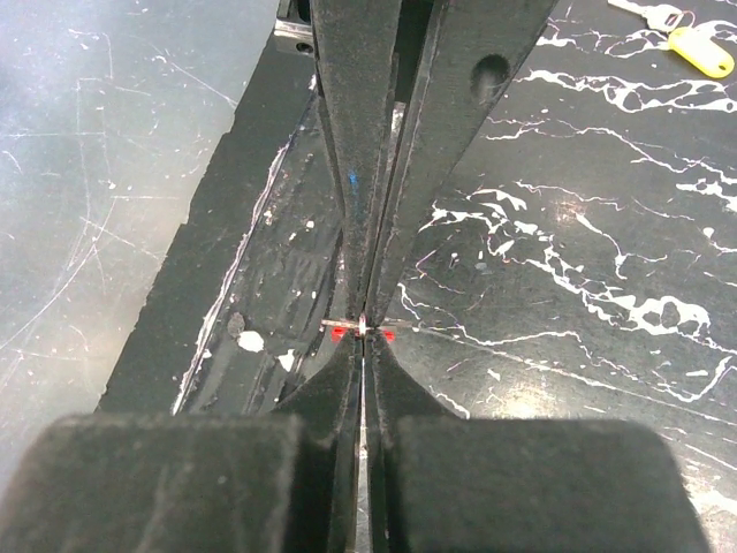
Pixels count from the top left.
Which gripper side, right or left, should face away from the silver key at (661, 22) for a sideways push, as the camera sees it?
left
I want a half-size crop that includes the silver key at (661, 22). Which half do I discard, left or right?
left
